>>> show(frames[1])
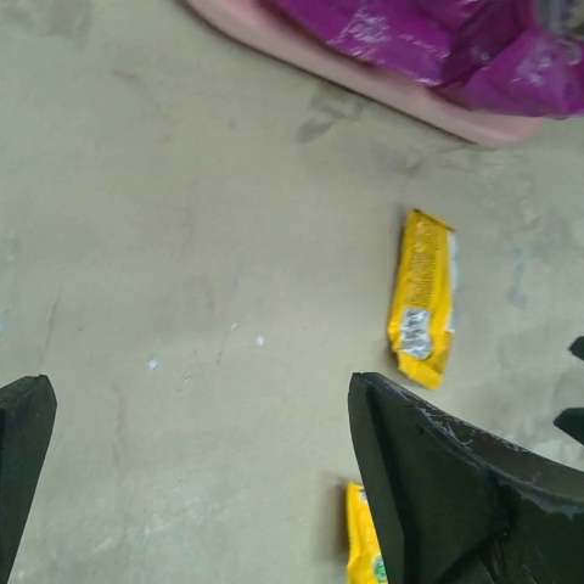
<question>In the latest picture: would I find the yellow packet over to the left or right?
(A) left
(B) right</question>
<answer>B</answer>
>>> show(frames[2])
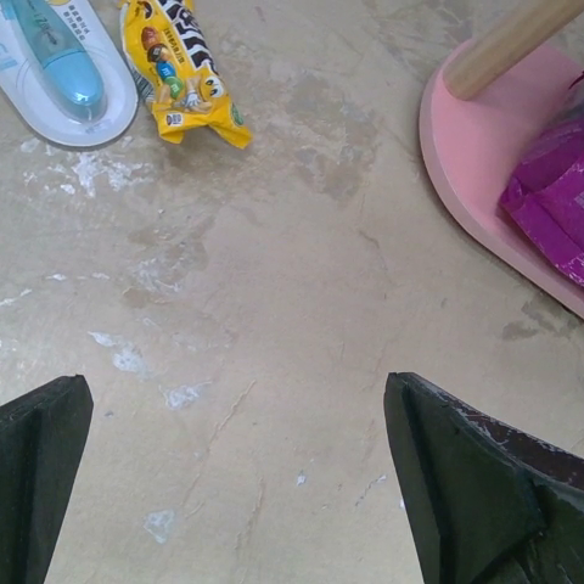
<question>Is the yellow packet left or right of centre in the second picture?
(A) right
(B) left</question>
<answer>B</answer>
